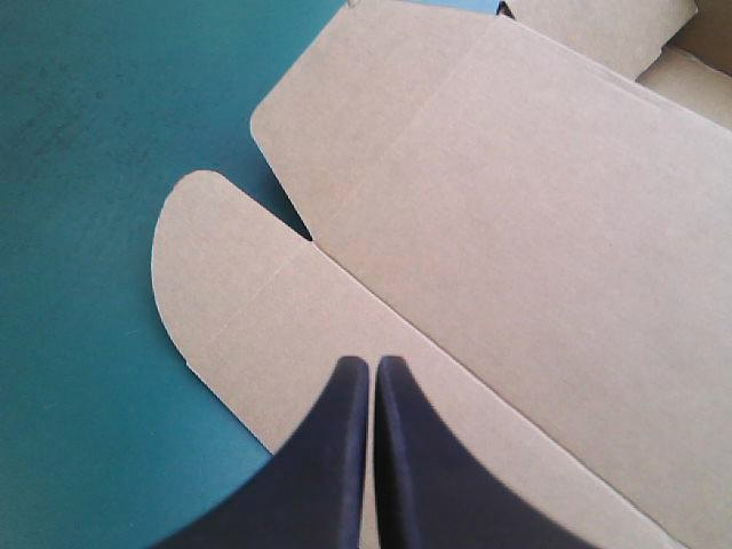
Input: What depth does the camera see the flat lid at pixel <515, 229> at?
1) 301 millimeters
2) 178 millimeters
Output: 1)
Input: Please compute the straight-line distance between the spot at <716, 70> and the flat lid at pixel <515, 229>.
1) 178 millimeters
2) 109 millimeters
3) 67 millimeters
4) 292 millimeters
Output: 4)
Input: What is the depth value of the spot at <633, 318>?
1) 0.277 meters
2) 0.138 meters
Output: 1)
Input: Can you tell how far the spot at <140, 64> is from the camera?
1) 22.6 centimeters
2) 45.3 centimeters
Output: 2)
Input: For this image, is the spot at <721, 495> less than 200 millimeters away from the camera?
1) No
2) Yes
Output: 1)
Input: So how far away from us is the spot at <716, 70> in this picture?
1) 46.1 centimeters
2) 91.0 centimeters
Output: 1)
